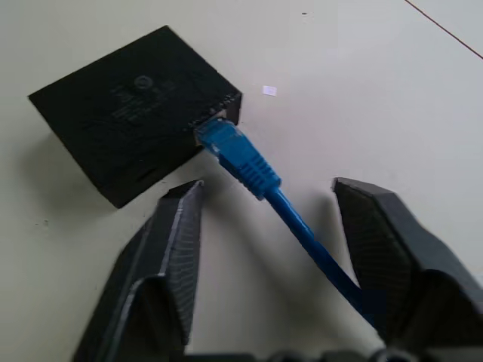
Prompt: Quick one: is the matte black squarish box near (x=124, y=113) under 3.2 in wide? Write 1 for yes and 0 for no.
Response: 1

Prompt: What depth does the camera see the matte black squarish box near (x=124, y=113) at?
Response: ~10.0 cm

